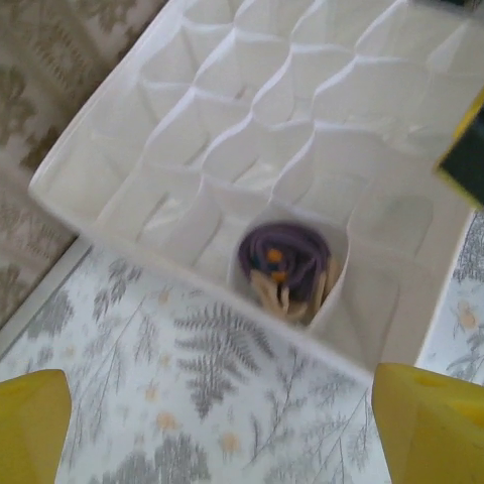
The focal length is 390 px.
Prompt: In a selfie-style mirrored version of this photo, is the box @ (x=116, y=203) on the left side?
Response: no

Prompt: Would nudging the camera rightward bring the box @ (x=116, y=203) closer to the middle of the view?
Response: no

